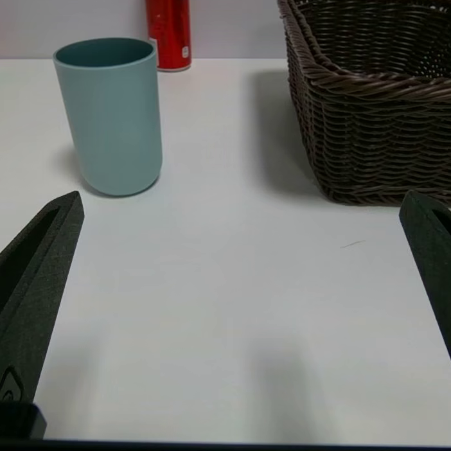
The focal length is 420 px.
sensor-to-cup at (111, 117) distance (millimeters) ... 287
length estimate for the cup at (111, 117) (millimeters) ... 120
the cup at (111, 117) span across (millimeters) ... 66
camera range to the basket at (432, 110) (millimeters) ... 253
